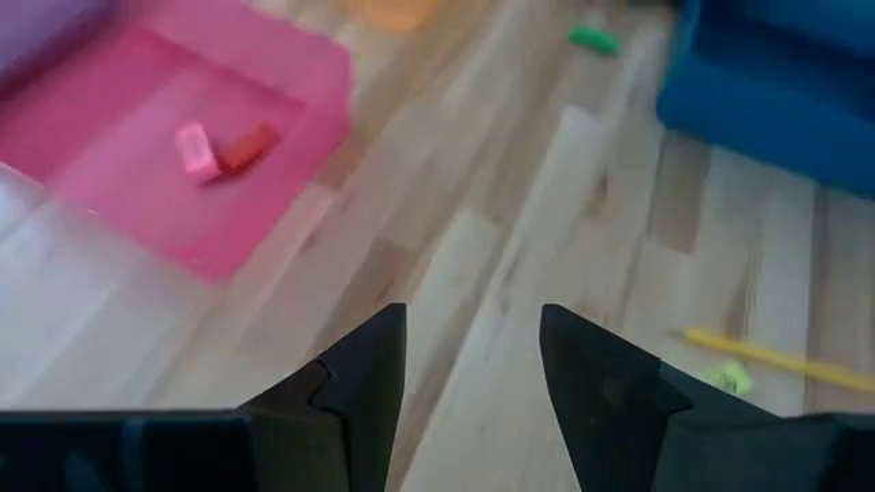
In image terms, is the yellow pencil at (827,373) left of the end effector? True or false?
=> False
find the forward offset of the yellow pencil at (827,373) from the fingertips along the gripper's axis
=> Around 6.1 inches forward.
